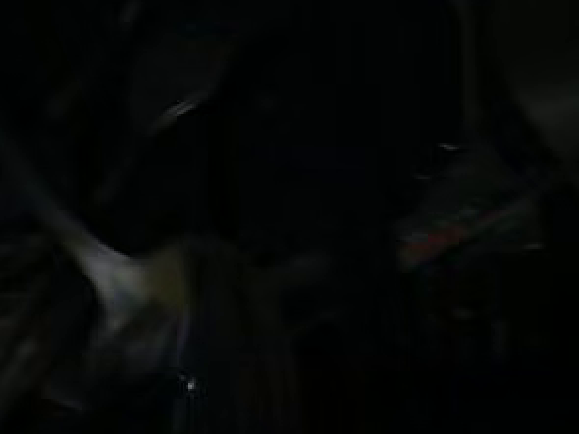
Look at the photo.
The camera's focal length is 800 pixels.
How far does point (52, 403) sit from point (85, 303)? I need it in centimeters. 1.7cm
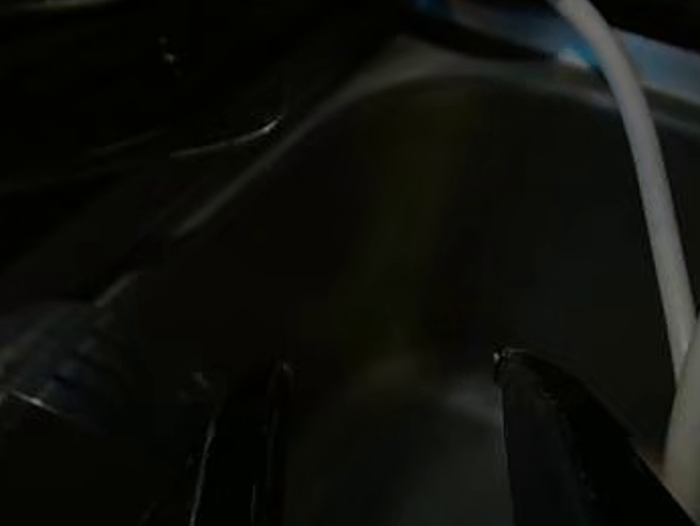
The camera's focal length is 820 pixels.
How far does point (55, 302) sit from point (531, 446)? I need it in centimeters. 14.9cm
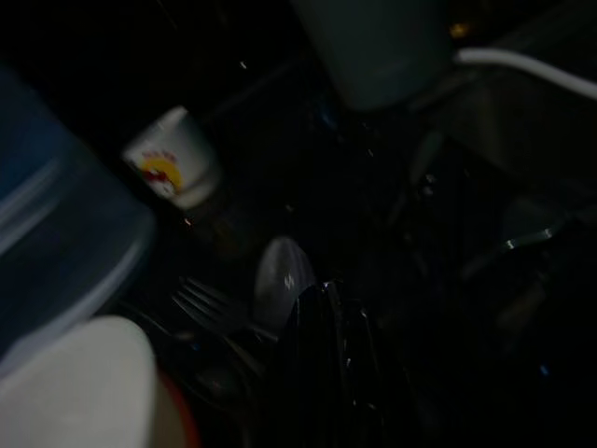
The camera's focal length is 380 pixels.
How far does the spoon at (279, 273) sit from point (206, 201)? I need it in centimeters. 21.9cm
